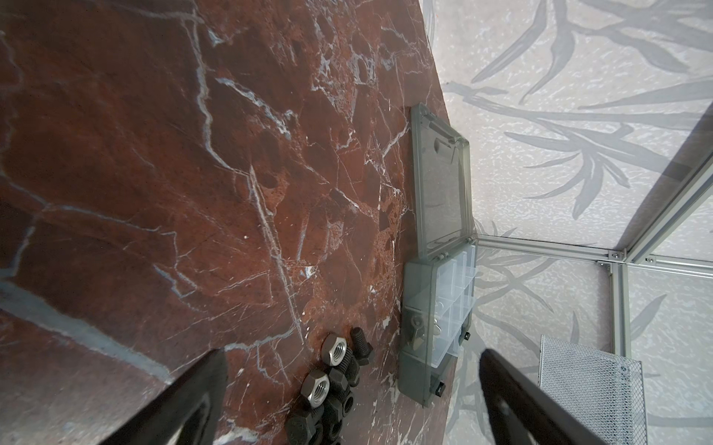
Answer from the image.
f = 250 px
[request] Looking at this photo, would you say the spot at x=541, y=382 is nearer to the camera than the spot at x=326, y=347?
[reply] nope
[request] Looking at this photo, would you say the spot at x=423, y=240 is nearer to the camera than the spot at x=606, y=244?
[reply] yep
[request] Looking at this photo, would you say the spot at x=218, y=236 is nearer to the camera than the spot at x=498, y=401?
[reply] nope
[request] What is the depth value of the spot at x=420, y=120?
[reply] 333 mm
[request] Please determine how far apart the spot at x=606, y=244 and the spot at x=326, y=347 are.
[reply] 915 mm
